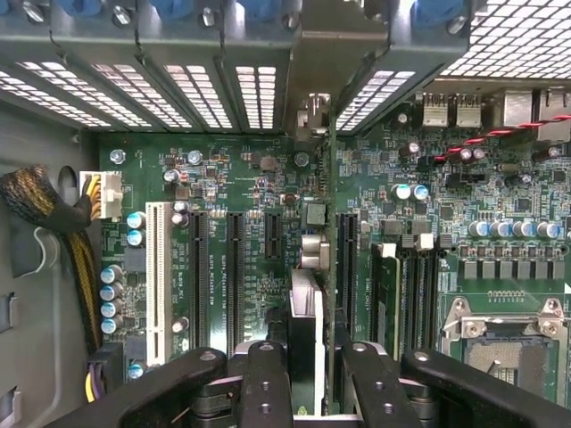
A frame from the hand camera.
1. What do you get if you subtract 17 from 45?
Subtracting 17 from 45 gives 28.
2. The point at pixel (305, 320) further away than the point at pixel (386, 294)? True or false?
false
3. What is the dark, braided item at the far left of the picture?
A bundle of cables
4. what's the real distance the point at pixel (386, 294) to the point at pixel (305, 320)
2.9 inches
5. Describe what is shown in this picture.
The view looks into an open metal computer case with a green circuit board full of slots and components. A black gripper reaches in from the bottom, around a card that stands upright near the middle. Perforated metal panels run along the top, and a bundle of cables sits on the left.
